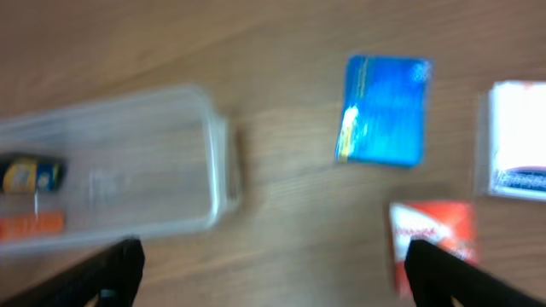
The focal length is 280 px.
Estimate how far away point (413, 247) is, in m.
0.089
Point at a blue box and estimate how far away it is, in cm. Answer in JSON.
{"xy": [387, 82], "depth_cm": 29.0}
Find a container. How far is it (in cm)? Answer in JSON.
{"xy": [142, 144], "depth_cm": 36.7}
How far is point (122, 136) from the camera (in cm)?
36.4
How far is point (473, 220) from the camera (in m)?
0.284
